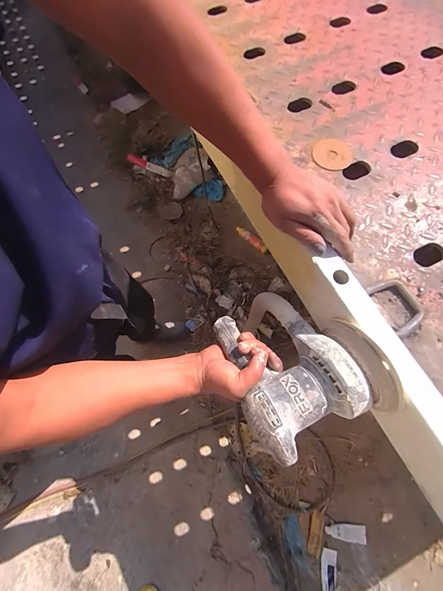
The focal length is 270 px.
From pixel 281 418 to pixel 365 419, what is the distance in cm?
109.4

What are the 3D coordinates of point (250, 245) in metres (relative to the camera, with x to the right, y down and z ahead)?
(0.178, -0.302, 1.646)

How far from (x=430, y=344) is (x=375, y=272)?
0.425 ft

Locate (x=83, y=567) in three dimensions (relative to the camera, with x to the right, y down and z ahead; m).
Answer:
(-0.491, 0.967, 0.963)

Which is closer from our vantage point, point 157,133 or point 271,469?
point 271,469

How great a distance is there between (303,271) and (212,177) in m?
1.591

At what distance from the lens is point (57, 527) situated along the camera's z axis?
1030 millimetres

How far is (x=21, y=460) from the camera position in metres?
1.175

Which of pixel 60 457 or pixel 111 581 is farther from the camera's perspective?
pixel 60 457

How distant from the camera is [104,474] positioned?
1.110 m

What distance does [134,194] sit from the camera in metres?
1.816

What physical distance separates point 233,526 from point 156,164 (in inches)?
81.56

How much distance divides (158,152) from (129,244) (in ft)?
2.605

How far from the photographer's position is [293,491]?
110.8 centimetres

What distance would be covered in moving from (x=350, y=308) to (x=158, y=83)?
0.363 m

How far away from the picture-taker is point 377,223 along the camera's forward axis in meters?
0.471

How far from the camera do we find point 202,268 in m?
1.565

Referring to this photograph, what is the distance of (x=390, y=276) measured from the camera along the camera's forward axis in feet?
1.421

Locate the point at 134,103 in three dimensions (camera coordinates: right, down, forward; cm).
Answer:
(-70.6, -155.7, 220.2)

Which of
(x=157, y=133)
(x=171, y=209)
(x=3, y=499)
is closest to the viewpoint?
(x=3, y=499)

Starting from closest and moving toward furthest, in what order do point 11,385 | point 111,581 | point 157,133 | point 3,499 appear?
point 11,385 → point 111,581 → point 3,499 → point 157,133

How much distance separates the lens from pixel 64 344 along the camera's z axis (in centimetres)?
38.9

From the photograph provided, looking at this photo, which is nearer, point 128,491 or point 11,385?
point 11,385
